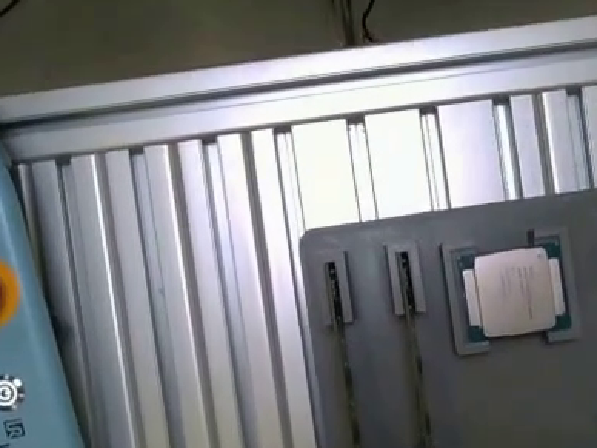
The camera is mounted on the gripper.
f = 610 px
Input: Has the processor chip got more than 40 centimeters of space between it and the camera?
Output: No.
Input: How much distance separates the camera from pixel 423,199?
Output: About 32 centimeters.
